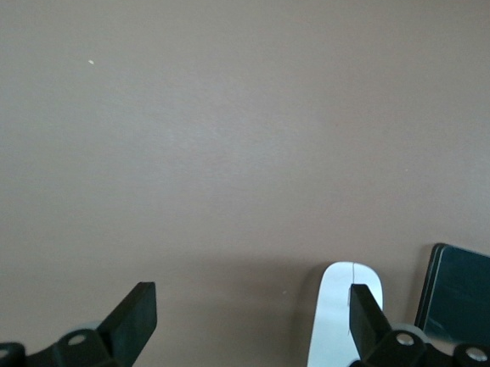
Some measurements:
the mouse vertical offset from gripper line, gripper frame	7.5 centimeters down
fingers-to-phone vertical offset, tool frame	7.3 centimeters down
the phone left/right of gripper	Right
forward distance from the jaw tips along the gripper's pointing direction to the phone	12.8 centimeters
